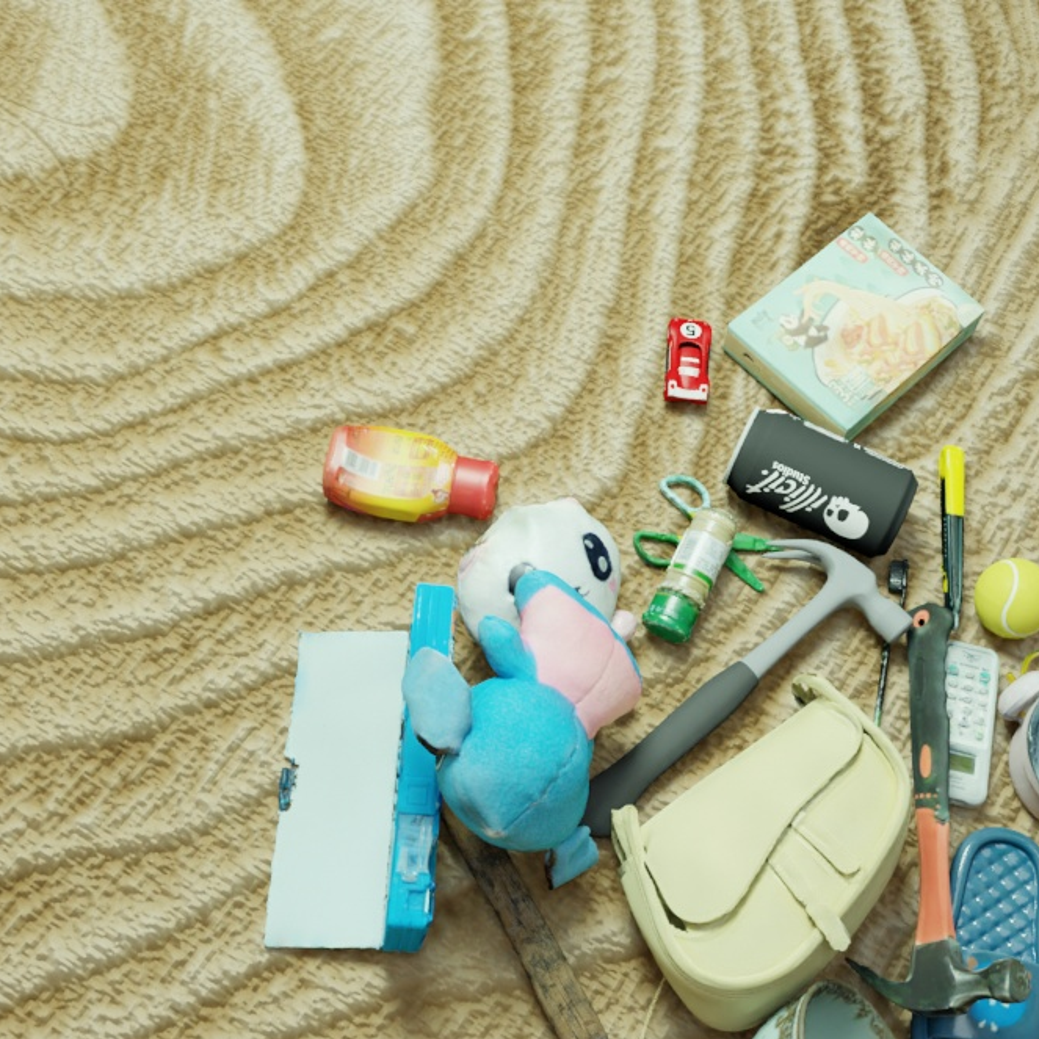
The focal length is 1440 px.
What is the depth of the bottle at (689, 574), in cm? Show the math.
Edge pixels: (724, 509), (661, 638)
Actual size ≈ 11.4 cm
Apparent size = √((724 − 661)² + (638 − 509)²) = 144 px
Distance = focal length × actual size / apparent size = 1440 × 11.4 / 144 = 114.0 cm
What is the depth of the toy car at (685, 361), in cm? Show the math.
Edge pixels: (690, 319), (685, 401)
Actual size ≈ 7.1 cm
Apparent size = √((690 − 685)² + (401 − 319)²) = 82 px
Distance = focal length × actual size / apparent size = 1440 × 7.1 / 82 = 124.7 cm
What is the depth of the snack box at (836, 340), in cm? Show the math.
Edge pixels: (774, 395), (927, 259)
Actual size ≈ 18.0 cm
Apparent size = √((927 − 774)² + (395 − 259)²) = 205 px
Distance = focal length × actual size / apparent size = 1440 × 18.0 / 205 = 126.4 cm
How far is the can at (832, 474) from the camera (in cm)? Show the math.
Edge pixels: (737, 443), (904, 520)
Actual size ≈ 15.0 cm
Apparent size = √((904 − 737)² + (520 − 443)²) = 184 px
Distance = focal length × actual size / apparent size = 1440 × 15.0 / 184 = 117.4 cm
